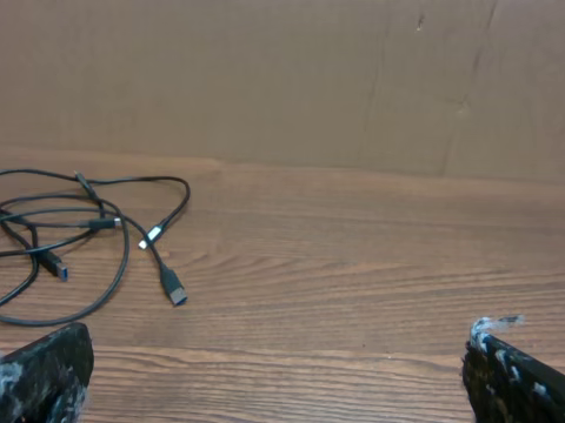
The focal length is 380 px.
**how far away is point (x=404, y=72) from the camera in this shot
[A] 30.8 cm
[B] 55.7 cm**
B

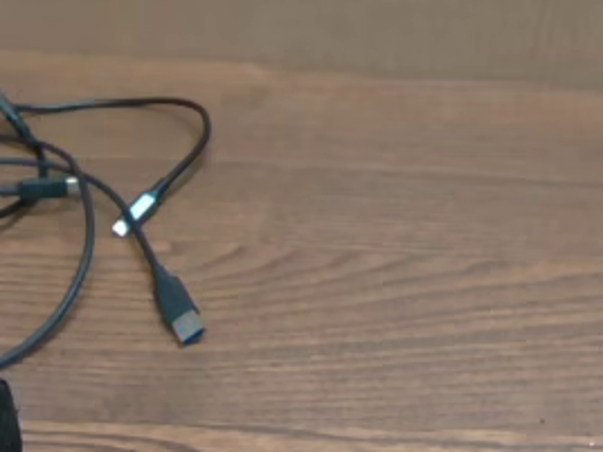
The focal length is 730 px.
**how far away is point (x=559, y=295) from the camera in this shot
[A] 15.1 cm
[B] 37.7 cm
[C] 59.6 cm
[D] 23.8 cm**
B

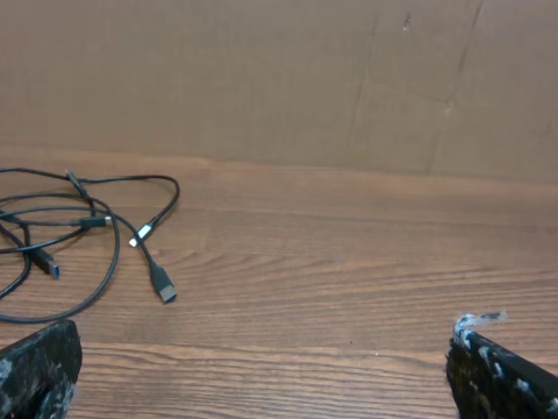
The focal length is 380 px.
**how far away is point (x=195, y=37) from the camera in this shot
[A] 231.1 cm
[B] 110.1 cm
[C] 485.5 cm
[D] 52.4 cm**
D

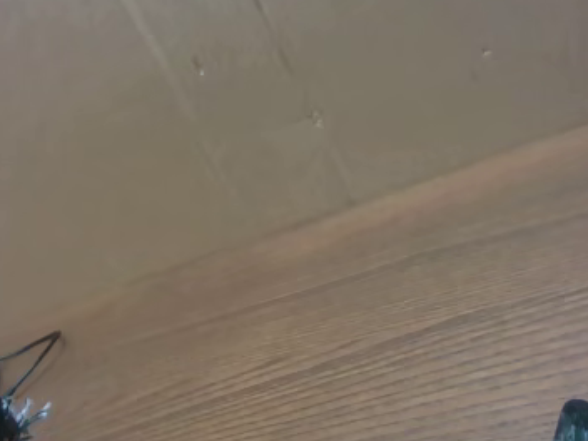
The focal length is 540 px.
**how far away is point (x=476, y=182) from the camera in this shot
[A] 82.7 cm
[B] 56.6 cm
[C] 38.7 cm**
B

